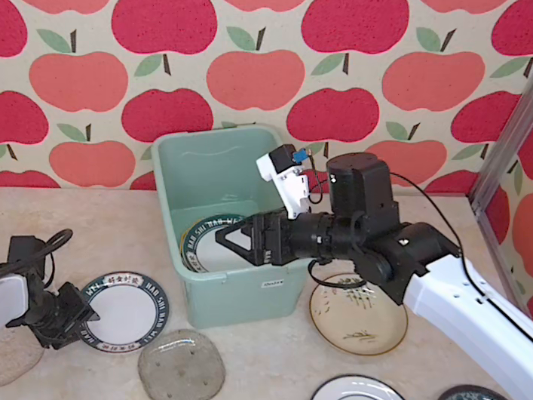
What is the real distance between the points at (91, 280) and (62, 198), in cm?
26.0
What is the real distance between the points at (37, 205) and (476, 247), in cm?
94.4
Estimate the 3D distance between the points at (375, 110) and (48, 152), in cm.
68.8
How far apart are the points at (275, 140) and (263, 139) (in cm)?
2.6
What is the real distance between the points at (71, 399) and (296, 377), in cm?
38.8
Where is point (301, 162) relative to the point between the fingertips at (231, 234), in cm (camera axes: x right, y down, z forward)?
8.5, -9.0, -6.5
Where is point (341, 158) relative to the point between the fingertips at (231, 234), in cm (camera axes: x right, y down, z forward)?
11.9, -8.6, -12.4
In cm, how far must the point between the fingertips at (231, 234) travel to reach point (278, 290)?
22.4
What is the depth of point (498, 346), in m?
0.49
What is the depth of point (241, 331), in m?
1.02
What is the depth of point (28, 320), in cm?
83.8
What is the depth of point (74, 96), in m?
1.09
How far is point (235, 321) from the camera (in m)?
1.02
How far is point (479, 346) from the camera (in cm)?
51.4
